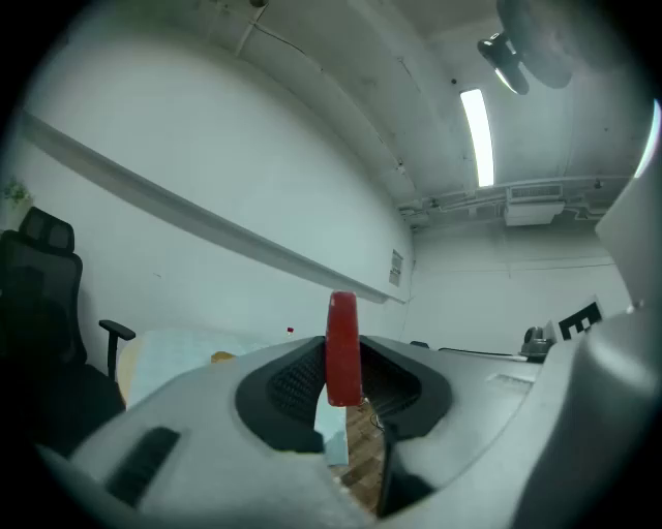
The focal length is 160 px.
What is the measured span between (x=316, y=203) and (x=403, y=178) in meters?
1.474

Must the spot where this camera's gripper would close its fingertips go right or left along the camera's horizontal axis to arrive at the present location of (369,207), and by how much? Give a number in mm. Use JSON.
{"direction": "right", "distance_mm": 488}

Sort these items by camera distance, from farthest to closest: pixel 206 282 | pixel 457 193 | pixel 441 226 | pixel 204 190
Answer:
pixel 441 226 → pixel 457 193 → pixel 206 282 → pixel 204 190

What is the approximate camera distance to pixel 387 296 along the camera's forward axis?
2.330 metres

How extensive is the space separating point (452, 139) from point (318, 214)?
6.519ft

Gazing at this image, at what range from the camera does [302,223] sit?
131.1cm

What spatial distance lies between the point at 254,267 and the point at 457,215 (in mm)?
3314

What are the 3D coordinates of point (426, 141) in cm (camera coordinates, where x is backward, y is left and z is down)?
(-153.2, -121.0, -158.8)

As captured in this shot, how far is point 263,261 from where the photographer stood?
4.009 feet

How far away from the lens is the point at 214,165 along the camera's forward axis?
32.21 inches

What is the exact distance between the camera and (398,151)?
176.7 cm

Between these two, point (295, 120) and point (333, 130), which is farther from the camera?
point (333, 130)

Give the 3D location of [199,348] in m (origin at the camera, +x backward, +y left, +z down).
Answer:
(-0.577, 0.668, 0.428)

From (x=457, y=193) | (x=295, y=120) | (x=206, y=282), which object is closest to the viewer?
(x=206, y=282)

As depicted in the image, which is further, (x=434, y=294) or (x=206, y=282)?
(x=434, y=294)

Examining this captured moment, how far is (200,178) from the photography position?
764mm

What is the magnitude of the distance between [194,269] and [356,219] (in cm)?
164.4

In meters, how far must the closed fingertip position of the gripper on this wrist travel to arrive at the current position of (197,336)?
1.024

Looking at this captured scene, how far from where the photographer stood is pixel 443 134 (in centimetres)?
136.8

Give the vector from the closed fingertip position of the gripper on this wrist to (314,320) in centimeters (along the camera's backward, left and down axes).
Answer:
(-143.2, 19.5, 54.2)

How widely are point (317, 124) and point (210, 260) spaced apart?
1.785 m

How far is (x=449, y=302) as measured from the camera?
2244 mm

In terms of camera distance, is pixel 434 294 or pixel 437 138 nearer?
pixel 437 138

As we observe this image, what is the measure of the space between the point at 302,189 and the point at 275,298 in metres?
0.989

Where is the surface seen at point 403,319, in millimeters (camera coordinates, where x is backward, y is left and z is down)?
(-2711, -1338, 1075)

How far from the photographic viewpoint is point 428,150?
163.9cm

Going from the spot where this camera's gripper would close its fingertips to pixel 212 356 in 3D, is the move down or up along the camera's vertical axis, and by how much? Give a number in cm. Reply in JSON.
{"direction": "down", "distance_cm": 37.6}
